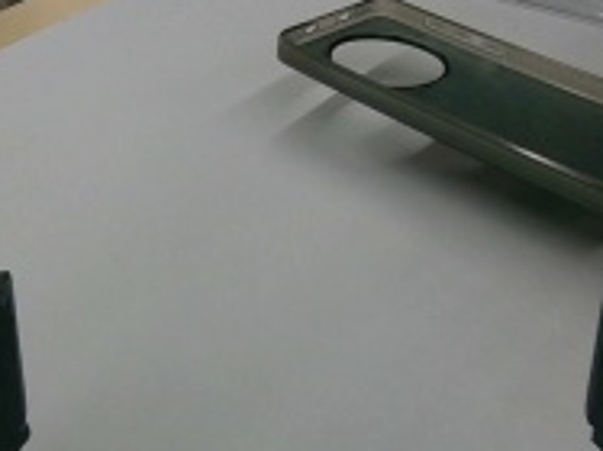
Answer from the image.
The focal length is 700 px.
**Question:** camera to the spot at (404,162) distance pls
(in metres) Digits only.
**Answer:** 0.306

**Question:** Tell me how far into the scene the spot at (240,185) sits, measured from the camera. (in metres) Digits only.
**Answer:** 0.299

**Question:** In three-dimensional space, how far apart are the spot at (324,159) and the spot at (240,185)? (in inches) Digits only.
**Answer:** 1.5

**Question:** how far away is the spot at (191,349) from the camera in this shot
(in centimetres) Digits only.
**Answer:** 23.3

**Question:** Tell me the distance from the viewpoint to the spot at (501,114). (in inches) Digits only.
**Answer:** 11.2

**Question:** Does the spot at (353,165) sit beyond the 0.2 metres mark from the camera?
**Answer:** Yes

